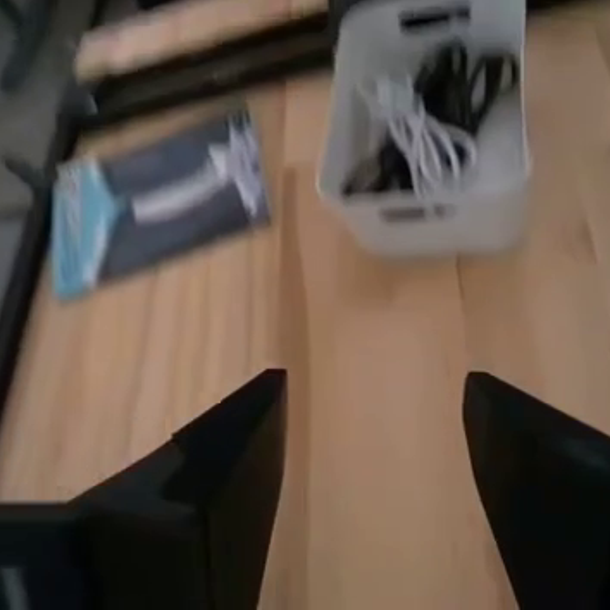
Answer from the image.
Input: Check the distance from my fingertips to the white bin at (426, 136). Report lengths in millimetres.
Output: The Euclidean distance from the gripper fingertips to the white bin at (426, 136) is 330 millimetres.
